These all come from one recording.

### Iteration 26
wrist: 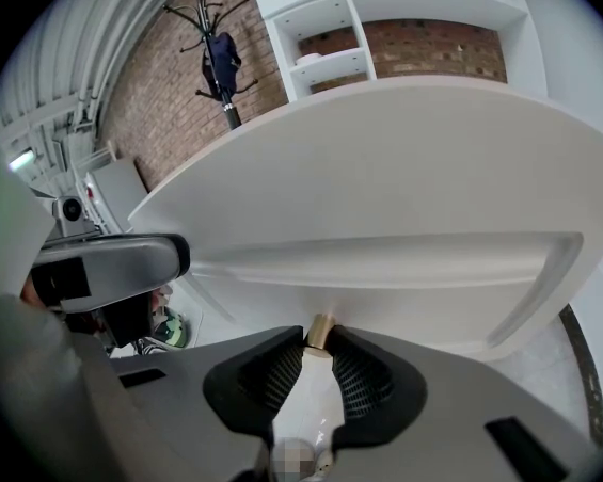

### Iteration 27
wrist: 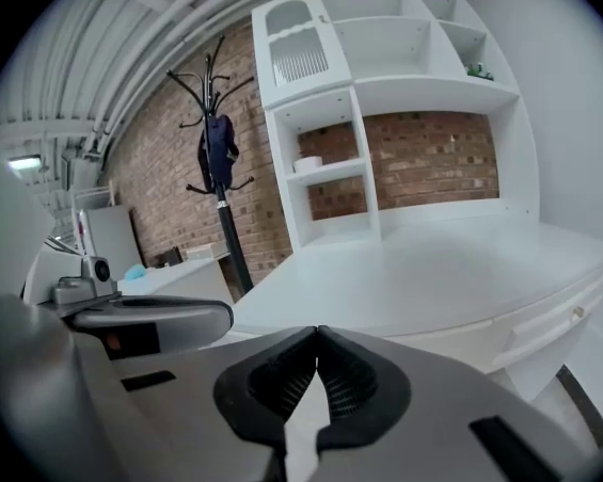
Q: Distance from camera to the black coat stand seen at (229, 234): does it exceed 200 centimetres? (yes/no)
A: no
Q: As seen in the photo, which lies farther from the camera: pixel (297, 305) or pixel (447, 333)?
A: pixel (297, 305)
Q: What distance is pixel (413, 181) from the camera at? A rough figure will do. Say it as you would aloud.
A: sixty-five centimetres
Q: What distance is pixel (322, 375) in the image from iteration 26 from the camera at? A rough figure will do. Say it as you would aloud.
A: forty-five centimetres
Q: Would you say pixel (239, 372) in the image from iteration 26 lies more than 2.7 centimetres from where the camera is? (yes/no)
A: yes
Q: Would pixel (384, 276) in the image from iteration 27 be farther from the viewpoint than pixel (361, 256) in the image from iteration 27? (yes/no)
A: no
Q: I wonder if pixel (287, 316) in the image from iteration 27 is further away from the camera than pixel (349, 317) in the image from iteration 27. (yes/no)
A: yes
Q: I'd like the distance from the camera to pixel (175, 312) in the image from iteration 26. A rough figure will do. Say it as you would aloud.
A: ninety-one centimetres
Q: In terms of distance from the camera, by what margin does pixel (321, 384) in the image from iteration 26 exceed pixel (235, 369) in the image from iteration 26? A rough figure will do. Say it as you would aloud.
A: thirty-eight centimetres
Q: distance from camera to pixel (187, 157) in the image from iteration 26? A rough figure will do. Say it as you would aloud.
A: one hundred sixteen centimetres
